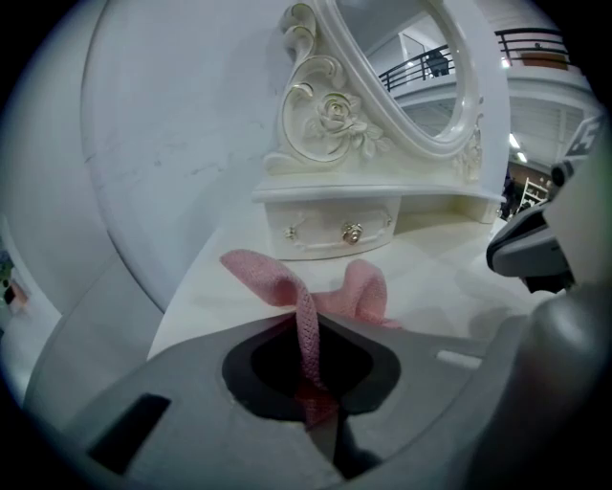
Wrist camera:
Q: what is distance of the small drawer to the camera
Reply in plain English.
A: I'd say 16.1 centimeters.
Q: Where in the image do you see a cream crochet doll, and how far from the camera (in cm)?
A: This photo doesn't show any cream crochet doll.
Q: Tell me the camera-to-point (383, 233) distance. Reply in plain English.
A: Estimated at 18.8 centimeters.
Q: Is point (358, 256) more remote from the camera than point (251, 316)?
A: yes
